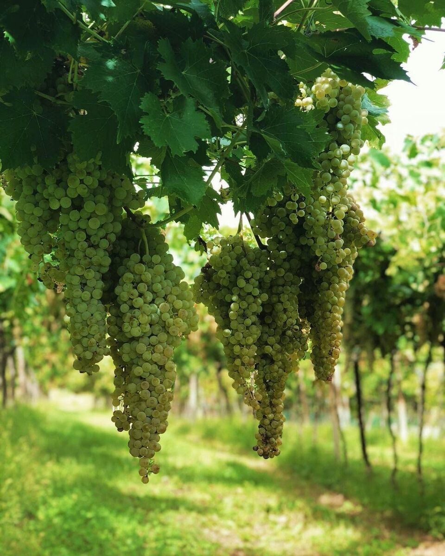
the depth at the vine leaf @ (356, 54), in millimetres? 1020 millimetres
